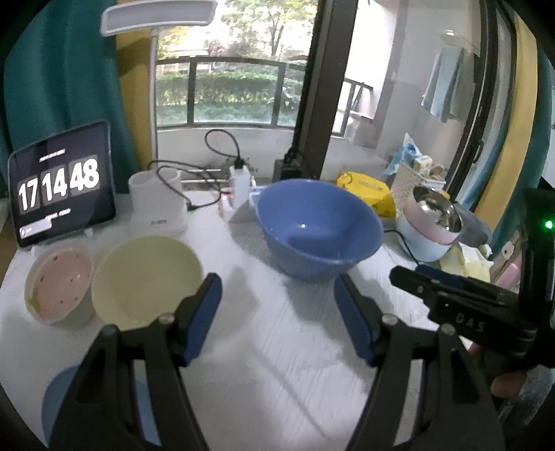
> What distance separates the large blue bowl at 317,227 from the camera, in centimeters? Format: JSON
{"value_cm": 33}
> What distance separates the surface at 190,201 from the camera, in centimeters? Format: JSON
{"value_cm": 35}
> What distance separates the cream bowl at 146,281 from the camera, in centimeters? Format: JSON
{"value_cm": 21}
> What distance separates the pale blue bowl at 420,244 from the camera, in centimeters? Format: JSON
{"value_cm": 29}
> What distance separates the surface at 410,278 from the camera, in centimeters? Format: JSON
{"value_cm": 14}
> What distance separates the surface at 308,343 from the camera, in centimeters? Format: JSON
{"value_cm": 21}
